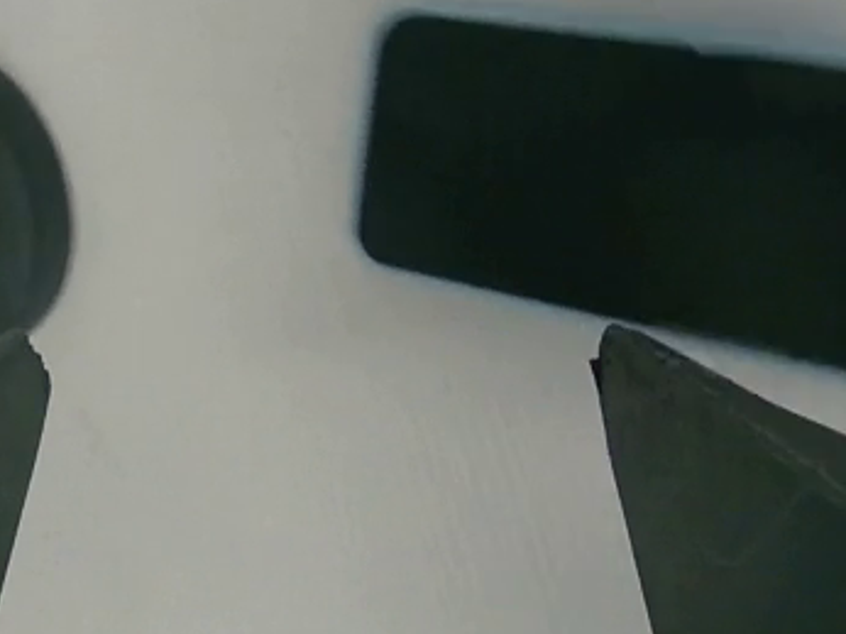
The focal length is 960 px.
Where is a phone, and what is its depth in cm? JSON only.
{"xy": [759, 199], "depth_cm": 22.2}
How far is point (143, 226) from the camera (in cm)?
31.7
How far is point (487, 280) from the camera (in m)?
0.256
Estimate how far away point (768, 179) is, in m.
0.220
